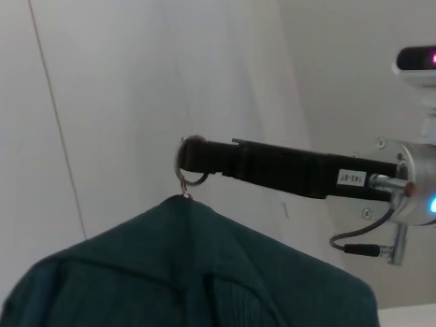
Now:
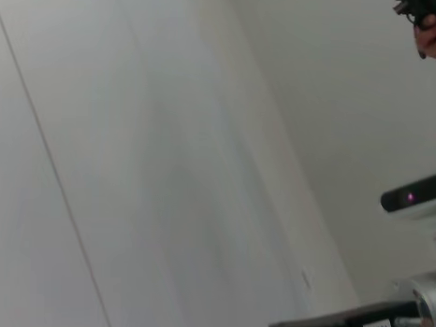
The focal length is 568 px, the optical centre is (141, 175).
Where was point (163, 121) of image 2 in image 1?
[162, 26]
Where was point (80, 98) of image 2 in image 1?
out of view
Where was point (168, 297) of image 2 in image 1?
[143, 199]
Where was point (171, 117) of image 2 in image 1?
[172, 23]
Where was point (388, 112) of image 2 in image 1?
[396, 51]
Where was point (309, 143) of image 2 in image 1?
[311, 74]
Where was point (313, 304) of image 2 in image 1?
[287, 230]
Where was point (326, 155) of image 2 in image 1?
[326, 88]
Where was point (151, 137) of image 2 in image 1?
[147, 40]
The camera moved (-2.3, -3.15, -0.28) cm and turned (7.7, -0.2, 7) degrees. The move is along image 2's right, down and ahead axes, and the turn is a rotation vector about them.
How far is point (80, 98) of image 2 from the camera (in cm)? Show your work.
In image 1: out of view, so can't triangulate
Depth by eye ≈ 83.3 cm
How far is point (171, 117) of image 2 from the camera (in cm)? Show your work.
In image 1: (172, 23)
Lens distortion: small
Corrected for the turn = (172, 23) rotated by (-7.7, 0.2, -7) degrees = (159, 100)
Disparity in y = 100 − 117 = -17 px
Pixels from centre = 100 − 175 = -75 px
Depth = (focal length × move down − pixels from centre × move ahead) ÷ disparity = (568 × (-3.15) − (-75) × (-0.28)) ÷ (-17) = (-1789.2 − 21) ÷ (-17) = -1810.2 ÷ (-17) = 106.5 cm
